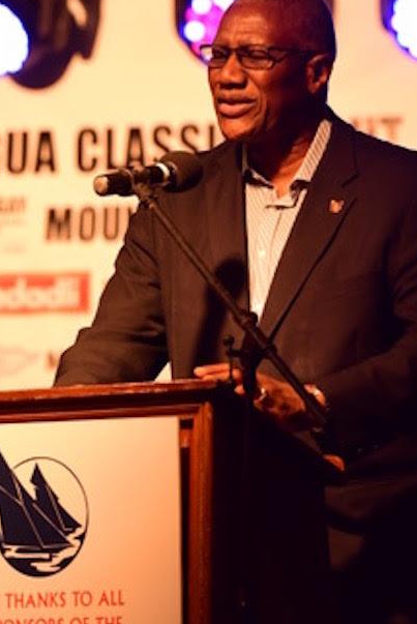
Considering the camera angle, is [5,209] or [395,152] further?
[5,209]

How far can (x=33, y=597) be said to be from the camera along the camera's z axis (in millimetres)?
6460

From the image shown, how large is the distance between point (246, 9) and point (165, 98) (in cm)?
741

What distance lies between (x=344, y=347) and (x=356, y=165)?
1.74 ft

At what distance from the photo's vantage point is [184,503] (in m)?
6.46

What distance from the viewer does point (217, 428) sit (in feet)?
21.3

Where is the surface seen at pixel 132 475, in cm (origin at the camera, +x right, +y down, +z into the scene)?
(-12, 26, 647)

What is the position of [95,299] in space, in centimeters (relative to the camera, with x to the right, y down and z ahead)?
(-44, -5, 1548)

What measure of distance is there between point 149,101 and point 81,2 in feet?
1.73

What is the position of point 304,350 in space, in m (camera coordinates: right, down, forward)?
(0.19, 0.07, 7.75)

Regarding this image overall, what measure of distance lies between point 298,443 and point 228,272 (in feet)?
3.01

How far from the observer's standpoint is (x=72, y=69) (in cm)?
1583

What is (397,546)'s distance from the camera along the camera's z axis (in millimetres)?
7723

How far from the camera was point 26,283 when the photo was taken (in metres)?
15.6

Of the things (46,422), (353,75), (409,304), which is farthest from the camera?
(353,75)

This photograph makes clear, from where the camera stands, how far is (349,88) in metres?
15.4

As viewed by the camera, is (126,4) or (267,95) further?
(126,4)

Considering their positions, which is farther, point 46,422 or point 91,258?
point 91,258

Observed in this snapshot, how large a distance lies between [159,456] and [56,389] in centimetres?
20

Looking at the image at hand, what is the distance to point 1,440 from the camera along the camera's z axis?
6569mm

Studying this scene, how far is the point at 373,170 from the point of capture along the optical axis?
26.5 feet

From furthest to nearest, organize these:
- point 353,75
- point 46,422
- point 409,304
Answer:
point 353,75 > point 409,304 > point 46,422

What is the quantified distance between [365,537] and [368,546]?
0.07ft
